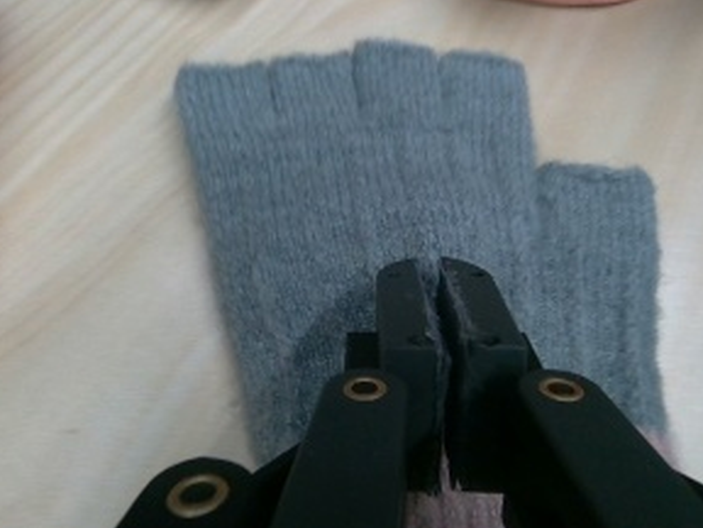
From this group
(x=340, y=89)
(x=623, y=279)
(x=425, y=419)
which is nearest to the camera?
(x=425, y=419)

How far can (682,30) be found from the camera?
163 millimetres

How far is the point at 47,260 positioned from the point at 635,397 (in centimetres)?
13.2

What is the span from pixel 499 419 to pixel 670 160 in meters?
0.110

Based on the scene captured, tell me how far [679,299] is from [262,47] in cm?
13.1

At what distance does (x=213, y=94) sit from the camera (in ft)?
0.415

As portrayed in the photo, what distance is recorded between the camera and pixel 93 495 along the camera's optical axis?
4.22 inches

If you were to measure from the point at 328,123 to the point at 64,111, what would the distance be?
0.072 metres

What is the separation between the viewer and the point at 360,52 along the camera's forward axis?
0.457 ft

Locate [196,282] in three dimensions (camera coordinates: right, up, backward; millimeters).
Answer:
(-36, -4, -125)

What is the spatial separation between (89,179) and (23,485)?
0.070 meters

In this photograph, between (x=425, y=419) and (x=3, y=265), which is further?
(x=3, y=265)

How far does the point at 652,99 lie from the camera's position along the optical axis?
0.498ft

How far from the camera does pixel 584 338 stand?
0.342 feet

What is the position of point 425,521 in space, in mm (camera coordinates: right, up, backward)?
(13, -44, -88)

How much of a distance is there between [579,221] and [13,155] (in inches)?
5.46

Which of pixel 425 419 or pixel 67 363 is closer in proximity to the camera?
pixel 425 419

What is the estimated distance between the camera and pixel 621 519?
47mm

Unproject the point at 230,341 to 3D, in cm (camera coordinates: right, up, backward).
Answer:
(-2.6, -1.6, -11.4)

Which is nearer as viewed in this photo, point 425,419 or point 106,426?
point 425,419

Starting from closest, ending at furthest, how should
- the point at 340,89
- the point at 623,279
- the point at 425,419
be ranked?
the point at 425,419, the point at 623,279, the point at 340,89

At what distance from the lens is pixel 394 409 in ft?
0.212

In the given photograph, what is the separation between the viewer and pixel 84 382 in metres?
0.116
